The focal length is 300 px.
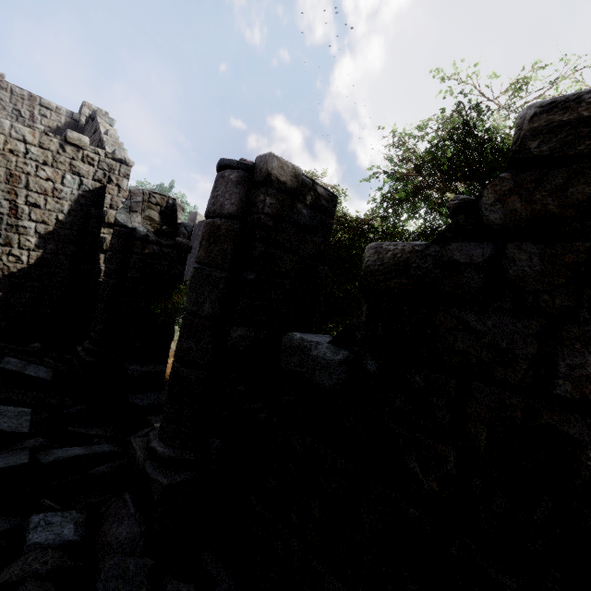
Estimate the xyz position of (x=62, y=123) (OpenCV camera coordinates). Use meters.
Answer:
(-13.29, -9.82, 16.84)

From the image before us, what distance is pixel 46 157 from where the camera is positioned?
31.8 ft

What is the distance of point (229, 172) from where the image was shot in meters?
3.59

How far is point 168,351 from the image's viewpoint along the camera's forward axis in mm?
7629

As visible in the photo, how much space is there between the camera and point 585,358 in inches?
62.9

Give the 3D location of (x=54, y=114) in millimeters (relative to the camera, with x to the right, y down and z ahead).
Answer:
(-13496, -10128, 16578)

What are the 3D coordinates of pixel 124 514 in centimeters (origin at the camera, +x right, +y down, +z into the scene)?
(-190, 243, 328)

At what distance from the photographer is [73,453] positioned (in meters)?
3.89

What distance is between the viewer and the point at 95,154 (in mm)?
10547

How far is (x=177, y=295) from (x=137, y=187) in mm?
3164

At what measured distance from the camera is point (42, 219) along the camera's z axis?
9836 millimetres

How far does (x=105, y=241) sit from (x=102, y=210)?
1.52 m

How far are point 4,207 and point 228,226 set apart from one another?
33.4ft

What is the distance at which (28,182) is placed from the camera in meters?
9.47

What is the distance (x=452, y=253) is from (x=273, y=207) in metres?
2.09

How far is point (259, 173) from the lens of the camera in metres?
3.48

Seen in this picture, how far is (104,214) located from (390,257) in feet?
35.7

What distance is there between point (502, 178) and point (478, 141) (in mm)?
1756

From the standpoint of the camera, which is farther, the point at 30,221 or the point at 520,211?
the point at 30,221
